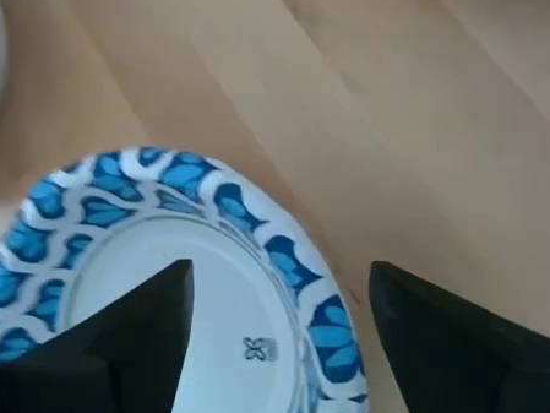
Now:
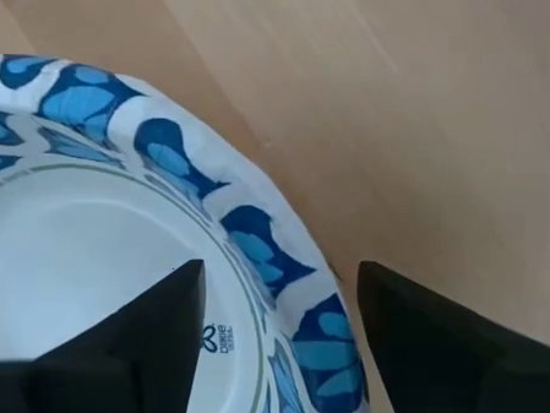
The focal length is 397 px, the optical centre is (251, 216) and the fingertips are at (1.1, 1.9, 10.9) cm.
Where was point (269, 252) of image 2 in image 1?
[293, 265]
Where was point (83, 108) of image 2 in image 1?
[184, 177]
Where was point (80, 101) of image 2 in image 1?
[183, 173]
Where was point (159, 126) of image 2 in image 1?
[229, 187]
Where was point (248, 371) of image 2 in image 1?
[288, 375]
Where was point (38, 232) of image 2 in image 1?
[143, 260]
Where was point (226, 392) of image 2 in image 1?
[271, 393]
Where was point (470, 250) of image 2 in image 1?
[456, 276]
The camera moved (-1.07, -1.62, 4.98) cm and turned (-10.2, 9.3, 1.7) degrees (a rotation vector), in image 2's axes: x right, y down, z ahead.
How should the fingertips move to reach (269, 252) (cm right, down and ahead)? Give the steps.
In image 1: (293, 265)
Lens distortion: small
With the camera's turn undone = (293, 265) rotated by (10.2, -9.3, -1.7) degrees = (229, 194)
Shift in y = 194 - 252 = -58 px
Pixels from centre = 194 - 216 = -22 px
Depth = (focal length * move down - pixels from centre * move ahead) / shift = (397 * (-1.62) - (-22) * 4.98) / (-58) = (-643.14 - (-109.56)) / (-58) = -533.58 / (-58) = 9.2 cm
Right of the camera = (x - centre x) * depth / focal length = (269 - 251) * 9.2 / 397 = 0.4 cm
Down from the camera = (y - centre y) * depth / focal length = (252 - 216) * 9.2 / 397 = 0.8 cm
From the fingertips = (right, down, depth) - fingertips = (0.4, 0.8, 9.2) - (1.1, 1.9, 10.9) = (-0.7, -1.1, -1.7) cm
Between the fingers? maybe
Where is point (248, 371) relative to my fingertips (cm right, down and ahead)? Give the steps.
In image 1: (288, 375)
Lens distortion: small
With the camera's turn undone = (288, 375) rotated by (10.2, -9.3, -1.7) degrees = (226, 297)
Shift in y = 297 - 371 = -74 px
Pixels from centre = 297 - 216 = 81 px
Depth = (focal length * move down - pixels from centre * move ahead) / shift = (397 * (-1.62) - 81 * 4.98) / (-74) = (-643.14 - 403.38) / (-74) = -1046.52 / (-74) = 14.1 cm
Right of the camera = (x - centre x) * depth / focal length = (248 - 251) * 14.1 / 397 = -0.1 cm
Down from the camera = (y - centre y) * depth / focal length = (371 - 216) * 14.1 / 397 = 5.5 cm
From the fingertips = (right, down, depth) - fingertips = (-0.1, 5.5, 14.1) - (1.1, 1.9, 10.9) = (-1.2, 3.6, 3.2) cm
Between the fingers? no
